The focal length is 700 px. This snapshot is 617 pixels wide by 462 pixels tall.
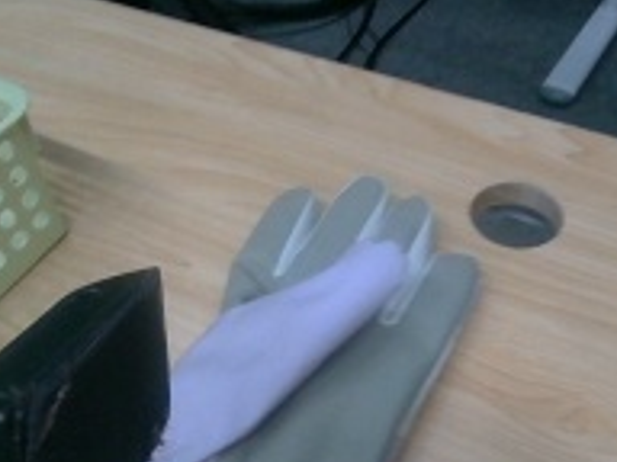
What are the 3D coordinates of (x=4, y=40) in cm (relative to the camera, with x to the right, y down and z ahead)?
(-21.4, -13.5, 52.7)

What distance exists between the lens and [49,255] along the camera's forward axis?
0.38m

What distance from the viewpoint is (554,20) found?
1622 mm

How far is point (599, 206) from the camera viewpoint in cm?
37.1

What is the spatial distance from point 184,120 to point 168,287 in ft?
0.43

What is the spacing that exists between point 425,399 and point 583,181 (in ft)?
0.55

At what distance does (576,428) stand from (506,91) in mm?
1271

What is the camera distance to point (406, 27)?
5.393 feet

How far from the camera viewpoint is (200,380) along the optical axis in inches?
11.03

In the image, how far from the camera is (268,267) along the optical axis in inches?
13.01

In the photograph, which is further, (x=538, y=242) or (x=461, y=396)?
(x=538, y=242)

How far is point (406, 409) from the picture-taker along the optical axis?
0.28 metres

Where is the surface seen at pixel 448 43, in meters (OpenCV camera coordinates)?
(0.320, -0.425, 1.592)

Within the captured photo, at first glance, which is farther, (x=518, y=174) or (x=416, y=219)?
(x=518, y=174)

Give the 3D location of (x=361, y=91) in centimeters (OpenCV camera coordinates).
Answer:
(3.5, -9.0, 45.7)

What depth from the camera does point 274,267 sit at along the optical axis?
332 millimetres

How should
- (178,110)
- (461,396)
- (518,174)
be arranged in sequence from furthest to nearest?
(178,110) > (518,174) > (461,396)

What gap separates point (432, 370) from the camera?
0.950 ft

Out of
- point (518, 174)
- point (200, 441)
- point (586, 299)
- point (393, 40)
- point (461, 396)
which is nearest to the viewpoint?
point (200, 441)

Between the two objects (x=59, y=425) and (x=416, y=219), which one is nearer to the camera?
(x=59, y=425)

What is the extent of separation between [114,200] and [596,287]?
0.26 meters

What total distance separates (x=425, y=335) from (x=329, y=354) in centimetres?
4.7

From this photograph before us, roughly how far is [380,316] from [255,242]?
0.257 ft
